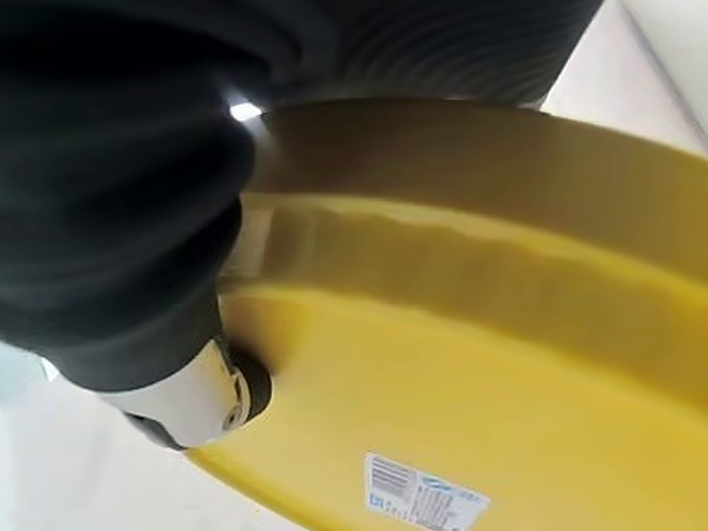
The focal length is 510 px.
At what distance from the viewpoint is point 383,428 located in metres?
0.14

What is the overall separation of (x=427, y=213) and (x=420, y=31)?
0.03 meters

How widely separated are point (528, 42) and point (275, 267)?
0.05 metres

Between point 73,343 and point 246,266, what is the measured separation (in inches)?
1.14

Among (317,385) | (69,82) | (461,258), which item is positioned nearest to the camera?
(69,82)

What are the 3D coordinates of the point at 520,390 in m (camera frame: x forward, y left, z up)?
(0.098, -0.032, -0.024)

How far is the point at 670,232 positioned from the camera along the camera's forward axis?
0.07 m

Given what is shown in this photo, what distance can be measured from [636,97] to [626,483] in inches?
29.99

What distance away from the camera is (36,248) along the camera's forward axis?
5.3 centimetres

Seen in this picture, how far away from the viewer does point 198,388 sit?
9.3 centimetres

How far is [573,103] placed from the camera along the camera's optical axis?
0.78 metres

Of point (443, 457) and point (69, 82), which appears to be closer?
point (69, 82)

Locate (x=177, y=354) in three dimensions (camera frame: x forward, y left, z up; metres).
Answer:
(0.080, 0.029, -0.015)

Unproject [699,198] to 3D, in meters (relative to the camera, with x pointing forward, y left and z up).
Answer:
(0.071, -0.047, 0.009)

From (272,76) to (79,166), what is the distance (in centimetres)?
2.7

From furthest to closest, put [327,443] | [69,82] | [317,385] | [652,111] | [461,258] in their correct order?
[652,111], [327,443], [317,385], [461,258], [69,82]

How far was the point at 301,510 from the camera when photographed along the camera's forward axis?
0.714 ft

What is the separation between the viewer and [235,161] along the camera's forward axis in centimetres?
6.5

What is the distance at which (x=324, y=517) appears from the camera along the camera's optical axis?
0.711 ft

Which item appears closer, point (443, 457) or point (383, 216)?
point (383, 216)

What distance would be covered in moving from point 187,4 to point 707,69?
726mm

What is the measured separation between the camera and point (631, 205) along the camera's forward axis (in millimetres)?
70

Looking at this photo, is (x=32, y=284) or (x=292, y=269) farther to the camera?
(x=292, y=269)
